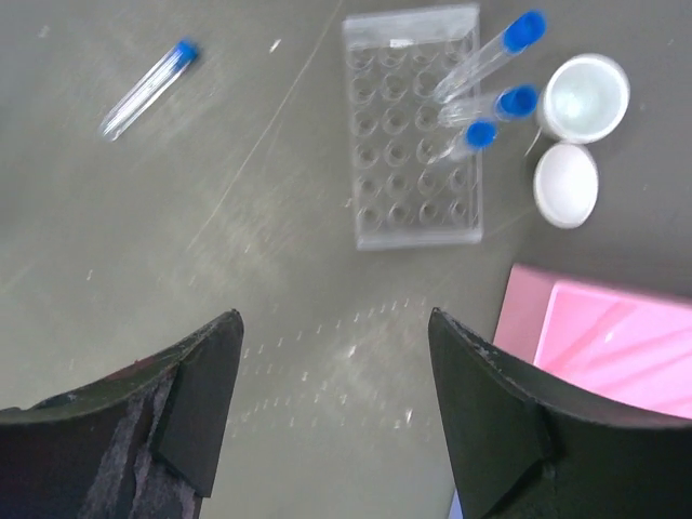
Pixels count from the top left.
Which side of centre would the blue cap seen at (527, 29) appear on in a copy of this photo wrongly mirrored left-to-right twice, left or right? Right.
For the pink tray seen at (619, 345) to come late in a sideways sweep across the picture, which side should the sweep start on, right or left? Left.
